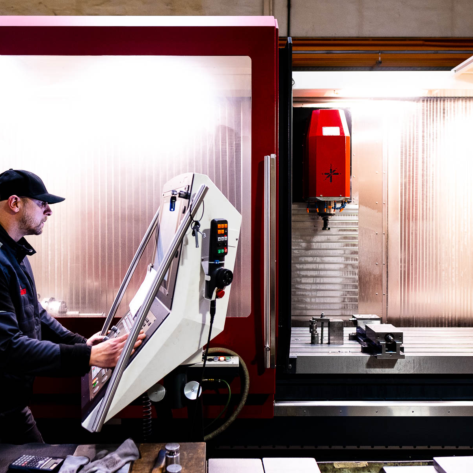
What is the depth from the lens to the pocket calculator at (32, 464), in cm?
142.4
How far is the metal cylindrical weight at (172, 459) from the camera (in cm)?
146.0
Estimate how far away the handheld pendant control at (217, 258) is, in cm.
160.3
